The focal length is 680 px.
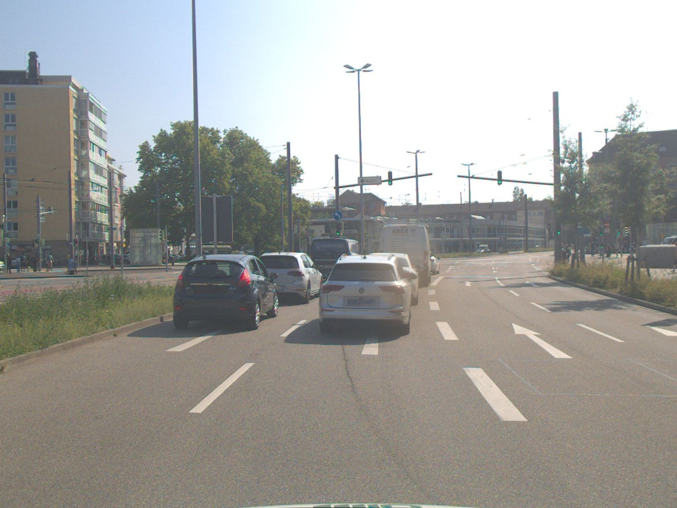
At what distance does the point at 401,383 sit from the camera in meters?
8.09

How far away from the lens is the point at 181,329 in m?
13.3

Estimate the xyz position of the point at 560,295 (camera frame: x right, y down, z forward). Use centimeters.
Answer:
(756, 135, 2339)

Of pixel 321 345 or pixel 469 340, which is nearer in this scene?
pixel 321 345

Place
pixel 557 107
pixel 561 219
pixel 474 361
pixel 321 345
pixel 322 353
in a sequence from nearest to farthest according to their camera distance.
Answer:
pixel 474 361 → pixel 322 353 → pixel 321 345 → pixel 561 219 → pixel 557 107

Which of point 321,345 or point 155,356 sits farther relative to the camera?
point 321,345

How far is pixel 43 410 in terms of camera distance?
255 inches

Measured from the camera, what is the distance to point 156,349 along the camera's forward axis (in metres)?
10.7

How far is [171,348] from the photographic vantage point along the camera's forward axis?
1075cm

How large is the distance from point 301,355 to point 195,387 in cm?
270

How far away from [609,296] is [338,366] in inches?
643

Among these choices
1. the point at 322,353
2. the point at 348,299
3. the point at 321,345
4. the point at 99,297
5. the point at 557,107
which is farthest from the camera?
the point at 557,107

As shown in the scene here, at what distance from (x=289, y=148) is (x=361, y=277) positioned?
26614 millimetres

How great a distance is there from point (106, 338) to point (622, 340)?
908 centimetres

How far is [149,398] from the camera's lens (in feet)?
23.3

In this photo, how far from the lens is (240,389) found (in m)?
7.54

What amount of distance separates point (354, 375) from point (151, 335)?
5.49 metres

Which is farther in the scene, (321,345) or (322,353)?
(321,345)

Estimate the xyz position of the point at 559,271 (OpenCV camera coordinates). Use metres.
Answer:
(11.99, 0.90, 37.24)

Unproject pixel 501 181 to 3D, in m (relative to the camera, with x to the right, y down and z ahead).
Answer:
(10.26, -4.34, 43.03)

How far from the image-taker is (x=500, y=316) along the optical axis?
16563mm

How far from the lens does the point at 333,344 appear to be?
11.3 meters

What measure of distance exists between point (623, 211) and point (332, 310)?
15.2m
